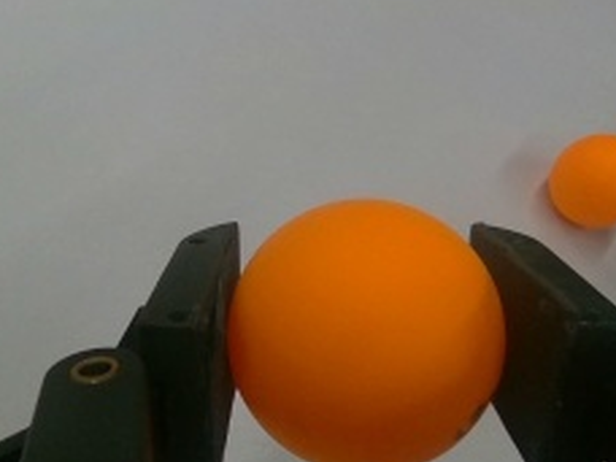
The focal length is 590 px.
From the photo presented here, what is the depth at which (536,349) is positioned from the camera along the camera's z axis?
0.081 m

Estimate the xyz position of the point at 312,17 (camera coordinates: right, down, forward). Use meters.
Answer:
(0.002, -0.103, 0.290)

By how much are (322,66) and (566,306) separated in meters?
0.219

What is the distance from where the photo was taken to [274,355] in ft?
0.263

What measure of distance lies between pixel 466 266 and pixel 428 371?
1.8 centimetres

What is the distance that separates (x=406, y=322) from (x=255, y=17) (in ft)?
0.762

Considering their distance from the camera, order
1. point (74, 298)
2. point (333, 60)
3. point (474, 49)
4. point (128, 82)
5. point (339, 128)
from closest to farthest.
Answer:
point (74, 298) < point (128, 82) < point (339, 128) < point (333, 60) < point (474, 49)

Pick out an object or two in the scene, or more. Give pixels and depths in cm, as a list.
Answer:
- ball (368, 336): 7.7 cm

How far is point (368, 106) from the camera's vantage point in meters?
0.270

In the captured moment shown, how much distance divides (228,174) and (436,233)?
0.151 metres

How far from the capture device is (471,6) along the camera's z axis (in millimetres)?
332

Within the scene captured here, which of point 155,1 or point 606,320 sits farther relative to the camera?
point 155,1

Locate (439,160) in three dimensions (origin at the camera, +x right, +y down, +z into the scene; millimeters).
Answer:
(58, -31, 265)

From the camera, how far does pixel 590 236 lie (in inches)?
10.61

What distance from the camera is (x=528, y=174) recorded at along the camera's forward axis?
27.8 cm

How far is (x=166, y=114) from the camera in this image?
23.5cm

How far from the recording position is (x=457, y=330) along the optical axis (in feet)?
0.261
